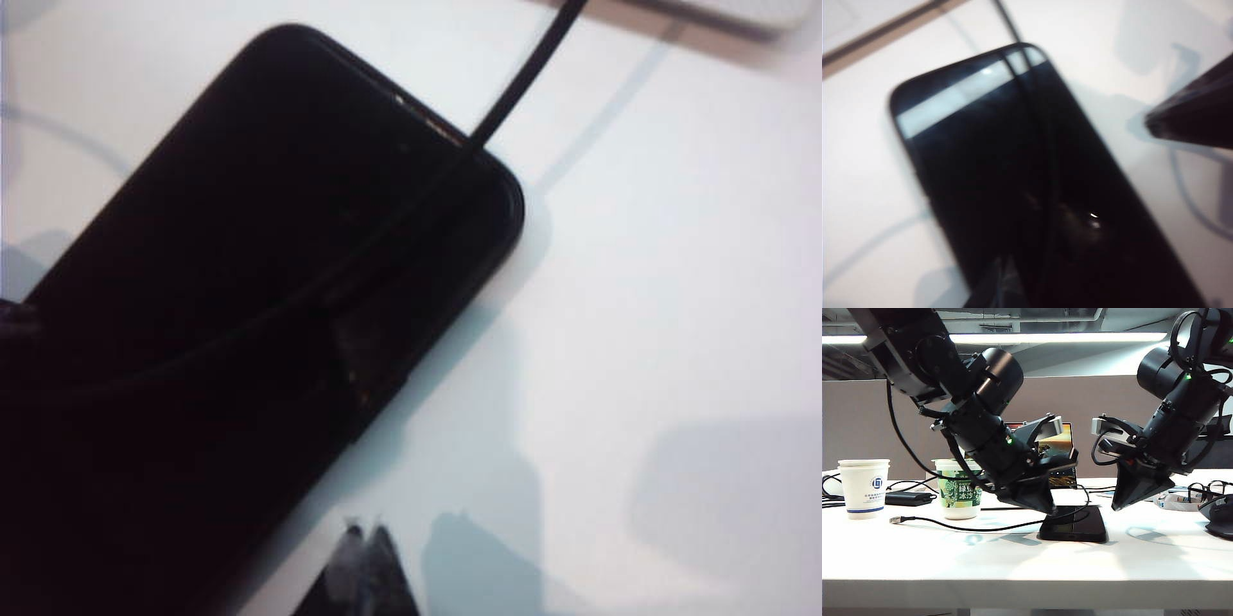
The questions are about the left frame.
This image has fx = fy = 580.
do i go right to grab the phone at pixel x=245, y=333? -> Nope.
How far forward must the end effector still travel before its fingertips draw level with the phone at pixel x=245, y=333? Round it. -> About 2 in.
